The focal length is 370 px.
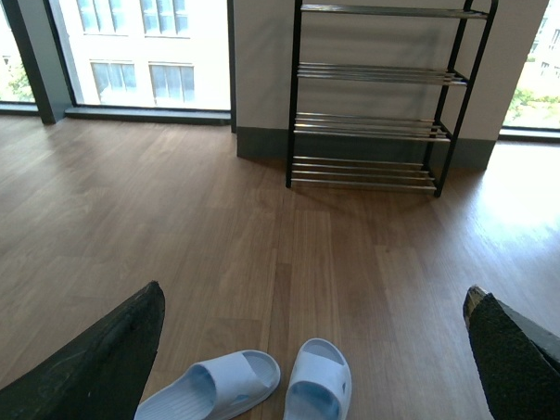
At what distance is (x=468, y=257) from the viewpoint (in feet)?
3.041

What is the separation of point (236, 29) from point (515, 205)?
1.068 metres

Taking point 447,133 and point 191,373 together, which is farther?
point 447,133

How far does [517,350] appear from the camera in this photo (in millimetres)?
77

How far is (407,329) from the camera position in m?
0.729

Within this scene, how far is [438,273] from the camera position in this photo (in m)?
0.869

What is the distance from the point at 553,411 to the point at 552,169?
166.3cm

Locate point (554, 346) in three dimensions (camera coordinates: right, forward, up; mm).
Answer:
(55, 73, -27)

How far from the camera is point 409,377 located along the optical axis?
2.097 ft

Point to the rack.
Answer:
(372, 74)

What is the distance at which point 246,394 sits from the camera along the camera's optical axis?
591 mm

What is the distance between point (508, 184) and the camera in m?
1.291

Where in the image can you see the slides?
[318, 391]

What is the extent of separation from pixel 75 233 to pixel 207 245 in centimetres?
37.7

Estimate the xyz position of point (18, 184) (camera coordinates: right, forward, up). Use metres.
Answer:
(-0.917, 1.278, 0.091)

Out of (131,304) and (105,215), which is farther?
(105,215)

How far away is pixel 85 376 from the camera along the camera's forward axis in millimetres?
66

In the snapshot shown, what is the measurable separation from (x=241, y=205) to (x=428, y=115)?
2.433 feet

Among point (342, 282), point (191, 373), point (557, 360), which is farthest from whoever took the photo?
point (342, 282)
